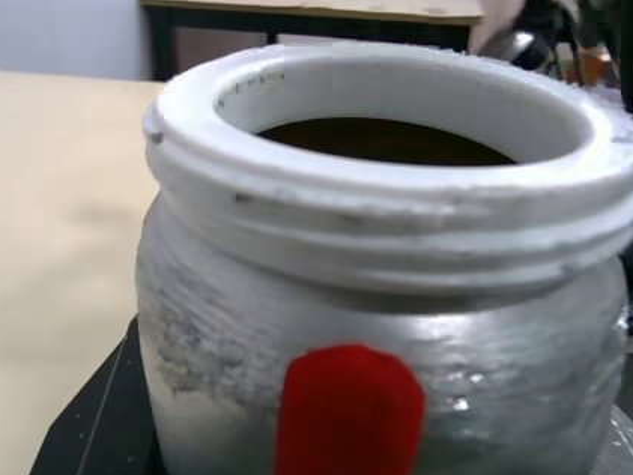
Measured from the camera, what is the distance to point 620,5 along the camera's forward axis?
247 millimetres

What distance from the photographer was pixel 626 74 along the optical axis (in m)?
0.271

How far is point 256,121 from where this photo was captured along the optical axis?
0.065m

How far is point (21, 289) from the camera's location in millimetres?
316

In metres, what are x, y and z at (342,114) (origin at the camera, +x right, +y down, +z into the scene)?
(0.003, -0.014, 0.070)

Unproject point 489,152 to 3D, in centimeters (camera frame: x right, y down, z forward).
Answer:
(1.9, -0.9, 6.8)

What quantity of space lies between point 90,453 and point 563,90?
0.200 ft

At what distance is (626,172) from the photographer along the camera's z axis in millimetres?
55

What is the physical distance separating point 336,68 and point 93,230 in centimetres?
34.3

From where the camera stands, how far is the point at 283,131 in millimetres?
68

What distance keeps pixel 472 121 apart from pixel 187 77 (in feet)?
0.104

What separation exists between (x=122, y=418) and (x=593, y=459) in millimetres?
49

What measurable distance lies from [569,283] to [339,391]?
0.023 metres

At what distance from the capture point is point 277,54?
6.5 cm

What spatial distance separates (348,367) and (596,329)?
0.024 m

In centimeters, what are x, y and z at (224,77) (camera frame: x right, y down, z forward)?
(-0.9, -1.6, 6.1)

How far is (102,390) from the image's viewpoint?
0.066m

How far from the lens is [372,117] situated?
7.0 centimetres
